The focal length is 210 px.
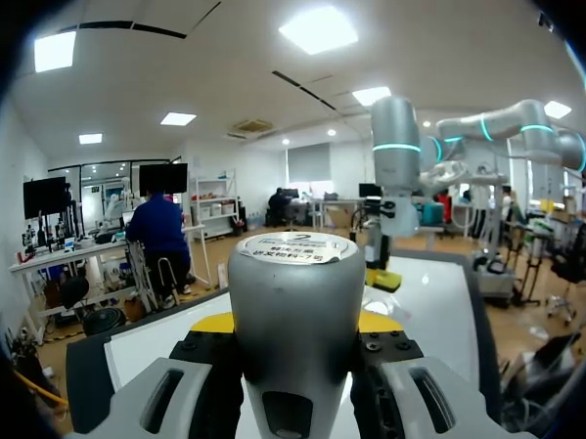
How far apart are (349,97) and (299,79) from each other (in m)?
1.019

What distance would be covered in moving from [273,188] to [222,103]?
3.460 metres

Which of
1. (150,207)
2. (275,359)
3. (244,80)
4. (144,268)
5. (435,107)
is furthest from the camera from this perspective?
(435,107)

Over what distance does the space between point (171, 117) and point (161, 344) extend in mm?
3988

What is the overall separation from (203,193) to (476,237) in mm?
6451

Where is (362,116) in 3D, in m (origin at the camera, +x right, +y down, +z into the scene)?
(1.394, -2.106, 3.687)

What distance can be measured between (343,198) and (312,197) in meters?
0.910

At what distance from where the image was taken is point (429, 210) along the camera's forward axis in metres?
1.416

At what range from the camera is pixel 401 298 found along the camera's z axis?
0.434 m

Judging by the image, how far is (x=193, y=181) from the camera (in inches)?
181.86

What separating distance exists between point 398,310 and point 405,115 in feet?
1.340

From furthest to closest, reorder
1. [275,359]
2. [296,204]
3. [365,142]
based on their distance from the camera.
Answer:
[296,204], [365,142], [275,359]

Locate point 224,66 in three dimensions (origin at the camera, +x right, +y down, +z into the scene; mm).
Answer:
(-868, -1900, 1960)

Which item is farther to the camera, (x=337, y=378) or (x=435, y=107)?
(x=435, y=107)

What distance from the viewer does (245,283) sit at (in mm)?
65

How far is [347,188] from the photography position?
5.452m

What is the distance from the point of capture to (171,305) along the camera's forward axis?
160.4 cm

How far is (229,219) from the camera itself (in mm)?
5239

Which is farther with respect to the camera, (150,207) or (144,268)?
(144,268)

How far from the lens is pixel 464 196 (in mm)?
3451

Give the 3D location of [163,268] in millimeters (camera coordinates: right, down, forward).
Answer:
(-1047, 387, 1409)

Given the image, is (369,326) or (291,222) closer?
(369,326)

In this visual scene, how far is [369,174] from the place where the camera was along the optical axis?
5.110m
